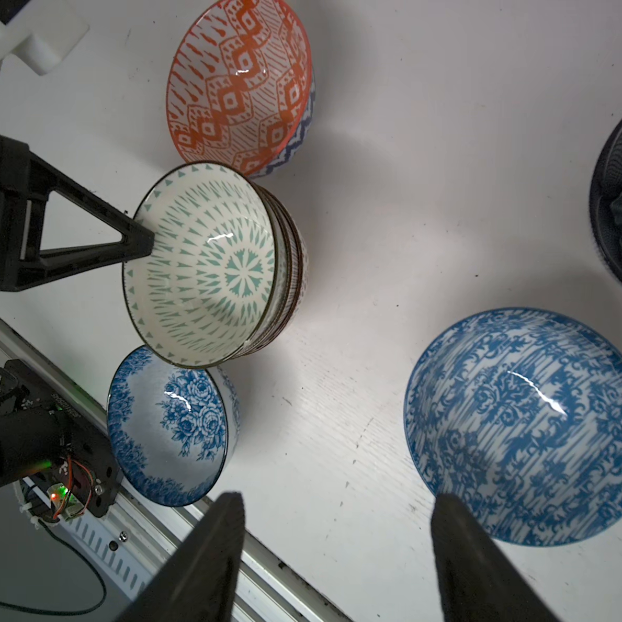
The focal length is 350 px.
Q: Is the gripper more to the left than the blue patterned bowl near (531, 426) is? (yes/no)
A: yes
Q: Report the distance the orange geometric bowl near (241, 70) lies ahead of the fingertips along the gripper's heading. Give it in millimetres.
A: approximately 266 millimetres
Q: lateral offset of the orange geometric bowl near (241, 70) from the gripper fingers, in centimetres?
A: 7.2 centimetres to the left
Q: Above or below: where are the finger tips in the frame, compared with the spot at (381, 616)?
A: above
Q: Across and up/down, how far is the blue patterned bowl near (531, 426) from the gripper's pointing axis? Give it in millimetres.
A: 126 millimetres to the right, then 71 millimetres down
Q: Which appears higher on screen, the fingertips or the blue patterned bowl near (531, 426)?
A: the blue patterned bowl near (531, 426)
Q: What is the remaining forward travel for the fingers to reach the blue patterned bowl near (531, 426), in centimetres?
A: approximately 10.7 centimetres
